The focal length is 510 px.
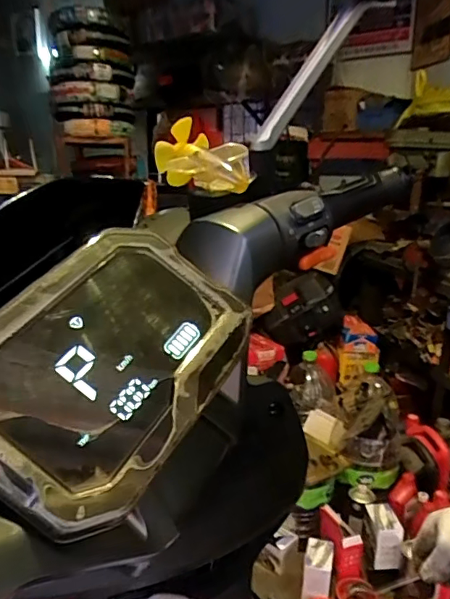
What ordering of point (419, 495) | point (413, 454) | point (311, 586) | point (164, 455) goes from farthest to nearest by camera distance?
point (413, 454) > point (419, 495) > point (311, 586) > point (164, 455)

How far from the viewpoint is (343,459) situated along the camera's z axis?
1.851 m

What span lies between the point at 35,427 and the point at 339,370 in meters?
2.668

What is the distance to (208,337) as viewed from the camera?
300 mm

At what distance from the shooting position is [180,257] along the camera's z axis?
32.6cm

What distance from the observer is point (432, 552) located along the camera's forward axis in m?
0.539

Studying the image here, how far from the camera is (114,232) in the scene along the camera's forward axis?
1.025ft

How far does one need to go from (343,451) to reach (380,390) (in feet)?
0.875

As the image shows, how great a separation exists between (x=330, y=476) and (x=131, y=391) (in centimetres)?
165.7

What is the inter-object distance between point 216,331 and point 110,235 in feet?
0.285

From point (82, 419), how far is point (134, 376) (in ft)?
0.120

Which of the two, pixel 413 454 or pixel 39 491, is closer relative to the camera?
pixel 39 491

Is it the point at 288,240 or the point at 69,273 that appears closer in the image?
the point at 69,273

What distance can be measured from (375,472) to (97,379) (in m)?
1.824

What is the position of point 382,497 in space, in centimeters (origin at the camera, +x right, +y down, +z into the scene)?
(57.5, 72.4, 185.9)

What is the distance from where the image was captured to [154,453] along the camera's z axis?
24.9 centimetres

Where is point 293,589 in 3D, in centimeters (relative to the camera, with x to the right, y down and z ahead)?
(21.1, 88.8, 153.8)

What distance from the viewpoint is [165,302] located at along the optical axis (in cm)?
30.9

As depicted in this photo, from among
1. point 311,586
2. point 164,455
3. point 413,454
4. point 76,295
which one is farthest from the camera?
point 413,454

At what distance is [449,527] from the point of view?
52.3 centimetres

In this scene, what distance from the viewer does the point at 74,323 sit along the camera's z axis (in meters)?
0.275

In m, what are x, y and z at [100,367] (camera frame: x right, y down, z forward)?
(-0.066, 0.036, 0.268)

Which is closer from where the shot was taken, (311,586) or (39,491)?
(39,491)
